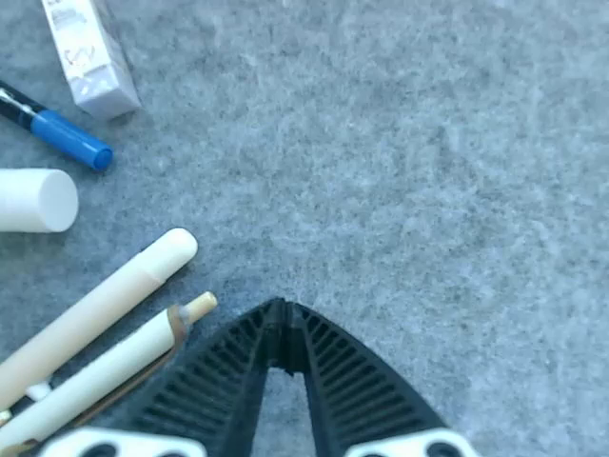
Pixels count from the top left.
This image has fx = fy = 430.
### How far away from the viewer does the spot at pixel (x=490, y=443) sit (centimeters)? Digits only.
13.3

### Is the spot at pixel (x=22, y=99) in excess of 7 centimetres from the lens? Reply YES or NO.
YES

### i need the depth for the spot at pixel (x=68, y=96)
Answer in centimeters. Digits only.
15.0

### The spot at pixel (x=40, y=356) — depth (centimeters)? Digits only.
13.1

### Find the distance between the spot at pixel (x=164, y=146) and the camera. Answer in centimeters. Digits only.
14.6

